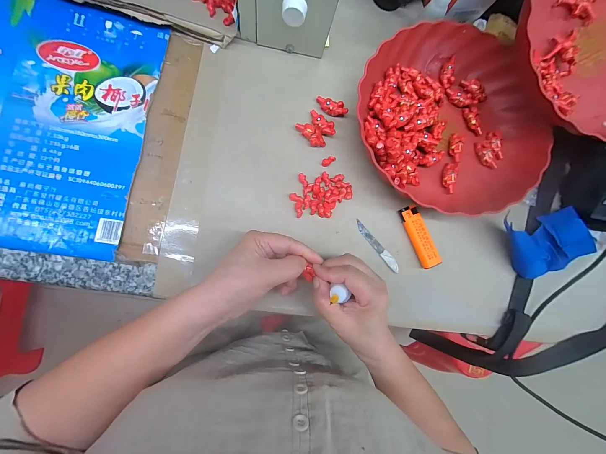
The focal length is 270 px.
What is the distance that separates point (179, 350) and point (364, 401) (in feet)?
0.567

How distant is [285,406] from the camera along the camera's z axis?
216 mm

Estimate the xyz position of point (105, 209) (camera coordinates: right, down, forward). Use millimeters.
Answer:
(-214, -19, 288)

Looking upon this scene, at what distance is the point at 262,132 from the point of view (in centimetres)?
33.3

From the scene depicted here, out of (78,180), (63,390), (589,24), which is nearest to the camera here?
(63,390)

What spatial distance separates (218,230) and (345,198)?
157 mm

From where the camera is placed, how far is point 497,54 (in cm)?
34.8

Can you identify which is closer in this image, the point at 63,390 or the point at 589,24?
the point at 63,390

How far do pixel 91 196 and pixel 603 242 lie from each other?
2.171 ft

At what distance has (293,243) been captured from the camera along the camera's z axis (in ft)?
0.910

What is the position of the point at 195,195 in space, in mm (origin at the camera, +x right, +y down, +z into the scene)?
(-125, -37, 308)

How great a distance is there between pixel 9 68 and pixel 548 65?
1.996ft

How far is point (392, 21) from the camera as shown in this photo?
383 millimetres

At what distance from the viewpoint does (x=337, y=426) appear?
206 millimetres

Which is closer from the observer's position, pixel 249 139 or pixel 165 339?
pixel 165 339

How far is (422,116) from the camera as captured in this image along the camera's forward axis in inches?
13.01

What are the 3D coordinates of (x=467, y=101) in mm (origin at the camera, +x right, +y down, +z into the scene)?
(224, -171, 362)

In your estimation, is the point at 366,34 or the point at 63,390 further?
the point at 366,34

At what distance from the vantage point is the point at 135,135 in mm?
302

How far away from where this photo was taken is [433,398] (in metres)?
0.307

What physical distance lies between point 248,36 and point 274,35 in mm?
34

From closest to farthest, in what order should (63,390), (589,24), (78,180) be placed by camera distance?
1. (63,390)
2. (78,180)
3. (589,24)

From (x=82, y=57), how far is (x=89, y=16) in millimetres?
53
